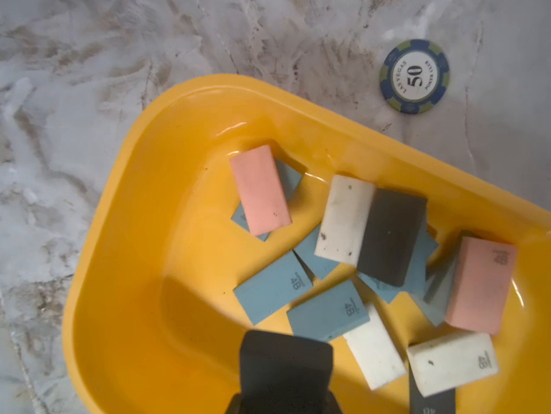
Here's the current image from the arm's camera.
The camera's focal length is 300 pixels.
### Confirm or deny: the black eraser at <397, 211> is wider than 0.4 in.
Yes.

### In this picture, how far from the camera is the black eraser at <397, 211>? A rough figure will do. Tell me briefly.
Close to 6 in.

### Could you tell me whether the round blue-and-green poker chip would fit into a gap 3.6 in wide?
Yes.

